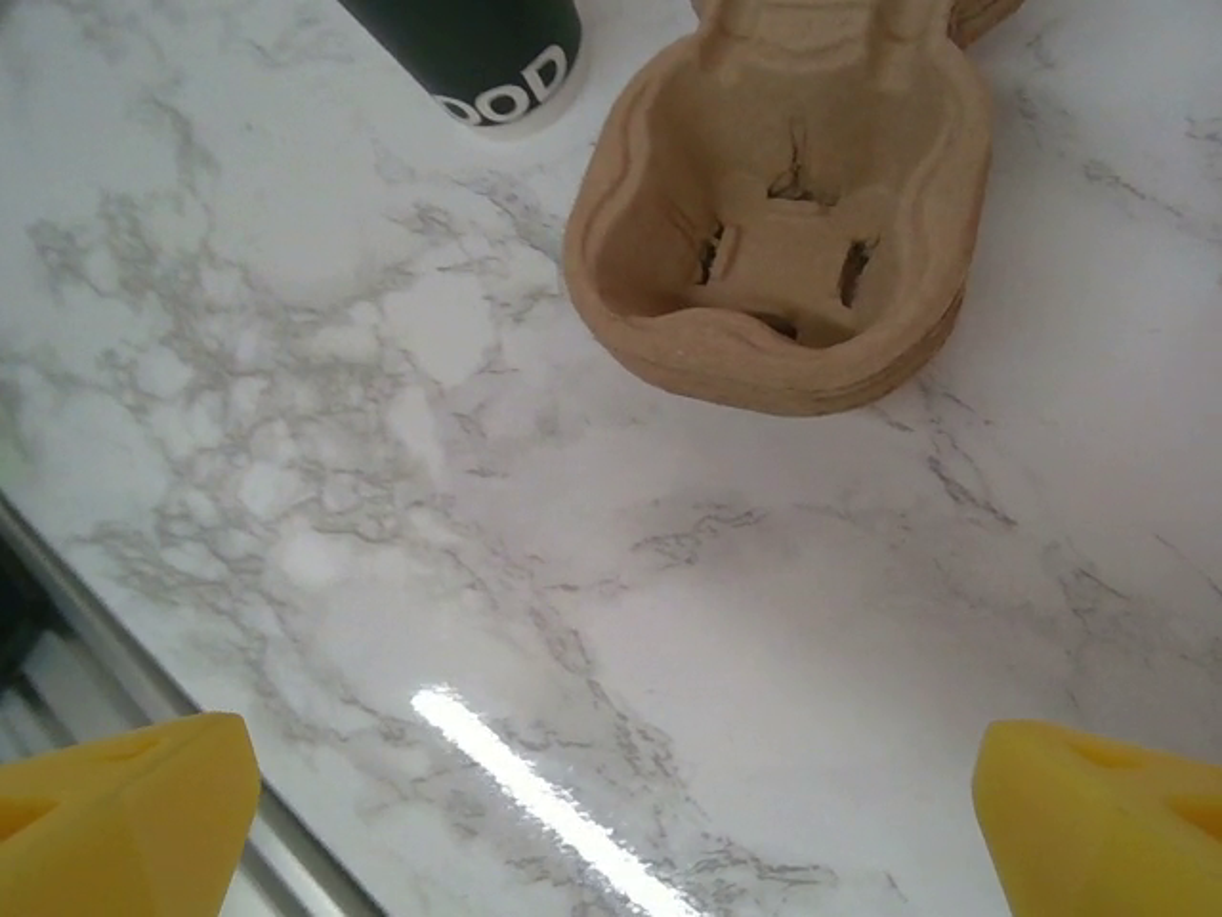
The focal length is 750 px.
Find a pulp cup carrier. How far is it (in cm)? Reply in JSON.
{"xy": [785, 211], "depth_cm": 23.4}
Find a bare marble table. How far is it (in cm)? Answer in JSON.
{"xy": [382, 480], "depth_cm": 28.8}
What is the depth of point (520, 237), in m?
0.296
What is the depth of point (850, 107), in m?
0.205
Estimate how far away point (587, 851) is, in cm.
22.7
